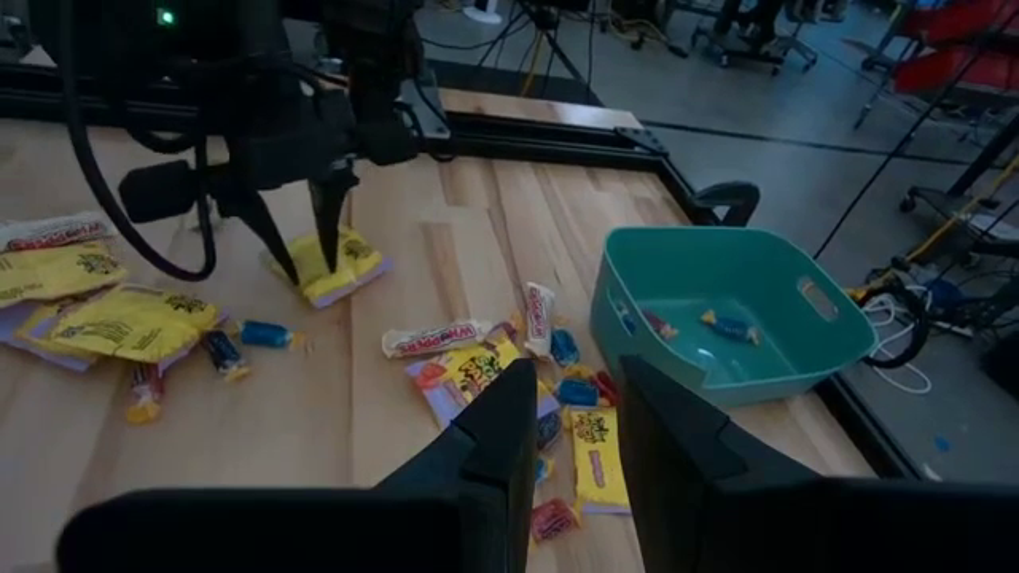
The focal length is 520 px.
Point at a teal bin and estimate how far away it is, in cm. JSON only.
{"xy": [680, 271], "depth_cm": 47.5}
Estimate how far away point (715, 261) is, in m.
0.482
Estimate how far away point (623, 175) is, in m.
0.660
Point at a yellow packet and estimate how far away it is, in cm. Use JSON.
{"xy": [43, 272], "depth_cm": 33.8}
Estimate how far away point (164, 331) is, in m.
0.324
